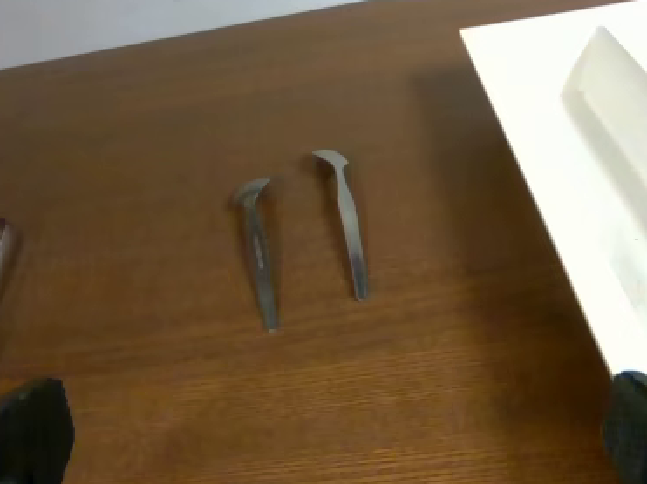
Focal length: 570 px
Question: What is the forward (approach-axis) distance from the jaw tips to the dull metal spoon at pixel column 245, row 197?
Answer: Something like 26.9 cm.

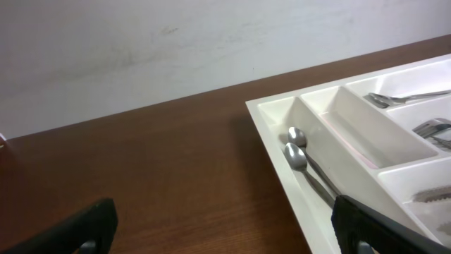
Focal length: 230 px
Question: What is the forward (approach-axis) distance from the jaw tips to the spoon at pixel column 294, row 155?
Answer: Something like 20.2 cm.

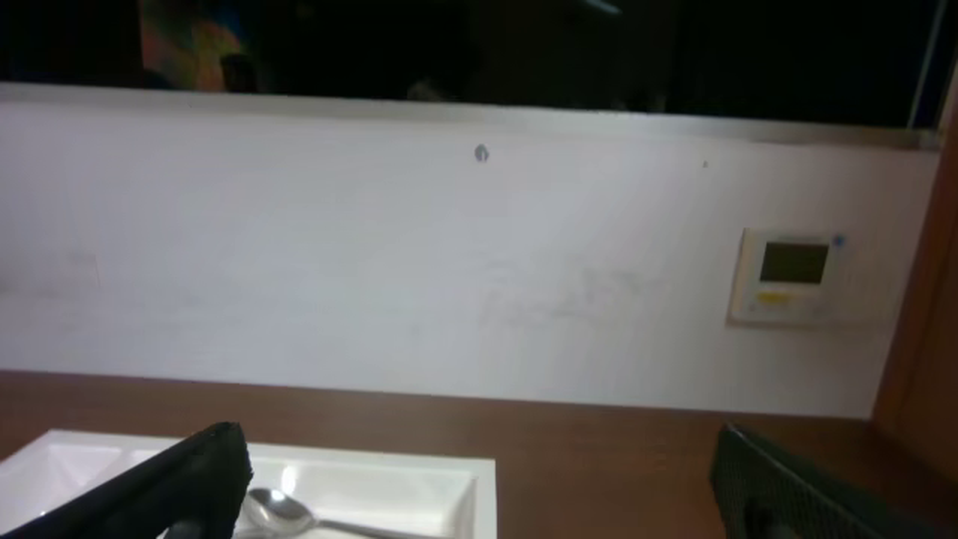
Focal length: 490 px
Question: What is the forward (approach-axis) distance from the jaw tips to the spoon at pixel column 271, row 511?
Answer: Something like 22.9 cm.

